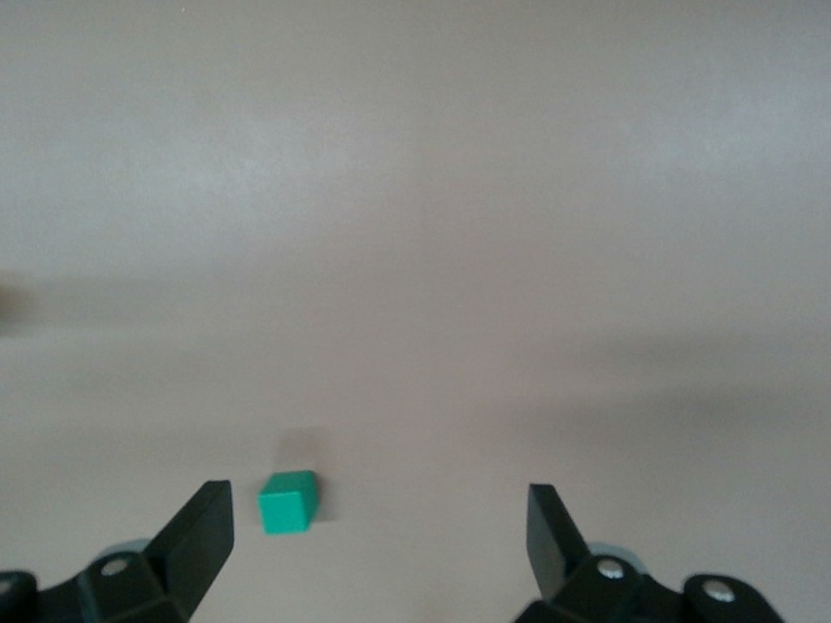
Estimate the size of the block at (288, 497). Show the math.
True span ≈ 6.4 cm
Opposite edges: (286, 473), (291, 533)
Apparent span = √((291 − 286)² + (533 − 473)²) = 60 px
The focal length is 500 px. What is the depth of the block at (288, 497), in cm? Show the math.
Depth = focal length × true span / apparent span = 500 × 6.4 / 60 = 53.3 cm
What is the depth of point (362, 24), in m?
0.50
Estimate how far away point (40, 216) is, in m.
0.55
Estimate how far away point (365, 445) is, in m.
0.57
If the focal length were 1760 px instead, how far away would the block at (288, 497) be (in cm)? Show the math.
Depth = focal length × true span / apparent span = 1760 × 6.4 / 60 = 187.7 cm
